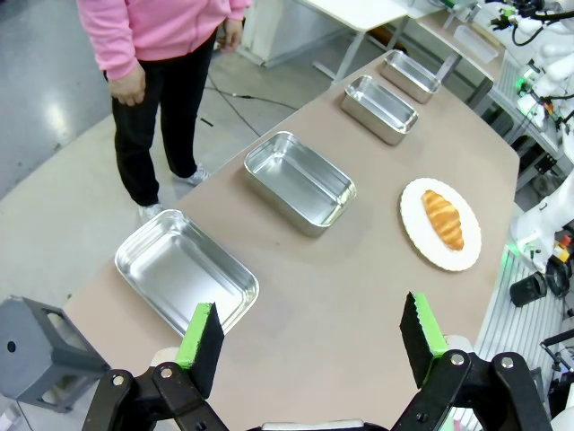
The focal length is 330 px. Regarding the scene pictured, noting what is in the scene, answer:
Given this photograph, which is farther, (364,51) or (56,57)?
(364,51)

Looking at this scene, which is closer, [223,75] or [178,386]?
[178,386]

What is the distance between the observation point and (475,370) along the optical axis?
9.3 cm

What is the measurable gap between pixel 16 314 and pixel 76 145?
111.7cm

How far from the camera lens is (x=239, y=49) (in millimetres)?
2168

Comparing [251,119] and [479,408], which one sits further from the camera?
[251,119]

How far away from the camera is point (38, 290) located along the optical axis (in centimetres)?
113.7

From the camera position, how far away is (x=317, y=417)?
41.9 cm

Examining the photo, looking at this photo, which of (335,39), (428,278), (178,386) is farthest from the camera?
(335,39)

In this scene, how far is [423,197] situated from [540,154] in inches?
61.91

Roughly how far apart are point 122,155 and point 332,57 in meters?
2.04

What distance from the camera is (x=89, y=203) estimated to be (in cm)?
138.9

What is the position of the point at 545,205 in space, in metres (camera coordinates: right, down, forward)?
(0.808, -0.047, 0.788)

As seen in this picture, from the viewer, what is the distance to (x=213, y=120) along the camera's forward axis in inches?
71.21

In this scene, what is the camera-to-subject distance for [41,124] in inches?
57.79

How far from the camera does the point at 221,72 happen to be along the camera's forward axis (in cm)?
203.3

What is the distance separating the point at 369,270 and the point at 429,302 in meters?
0.14

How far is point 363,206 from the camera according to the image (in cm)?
62.4

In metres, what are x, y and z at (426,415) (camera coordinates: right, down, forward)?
(0.039, 0.054, 0.073)

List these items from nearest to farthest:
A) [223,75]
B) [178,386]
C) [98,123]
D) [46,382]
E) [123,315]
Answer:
[178,386] < [123,315] < [46,382] < [98,123] < [223,75]

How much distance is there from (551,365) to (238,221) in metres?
1.08

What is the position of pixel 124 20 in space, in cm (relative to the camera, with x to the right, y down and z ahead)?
(-34.4, -42.3, 53.6)

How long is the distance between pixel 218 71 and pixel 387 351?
206.7 cm
